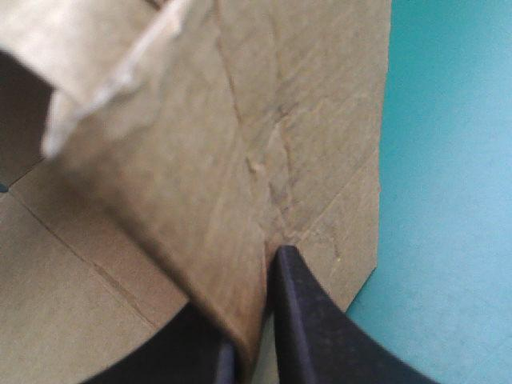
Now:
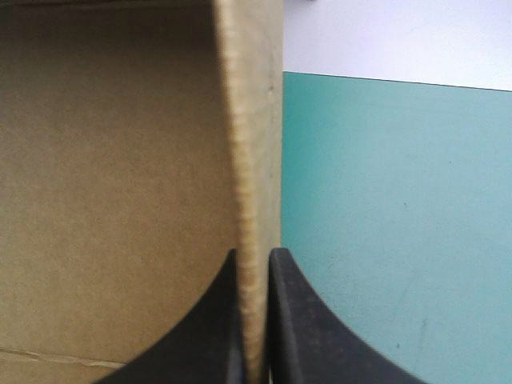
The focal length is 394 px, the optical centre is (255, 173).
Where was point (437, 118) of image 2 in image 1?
out of view
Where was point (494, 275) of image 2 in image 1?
out of view
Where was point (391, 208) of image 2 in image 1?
out of view
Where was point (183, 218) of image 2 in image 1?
out of view
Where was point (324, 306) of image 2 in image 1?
on the gripper
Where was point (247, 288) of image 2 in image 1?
moved
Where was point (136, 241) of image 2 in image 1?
out of view
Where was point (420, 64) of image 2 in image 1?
out of view
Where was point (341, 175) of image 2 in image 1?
out of view
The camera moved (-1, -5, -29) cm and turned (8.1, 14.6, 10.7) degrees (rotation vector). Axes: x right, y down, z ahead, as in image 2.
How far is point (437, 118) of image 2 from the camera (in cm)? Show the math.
Same point in image 1: out of view, so can't triangulate
Depth by eye ≈ 56.8 cm
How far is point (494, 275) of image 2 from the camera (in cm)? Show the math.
Same point in image 1: out of view, so can't triangulate
Depth by eye ≈ 44.2 cm
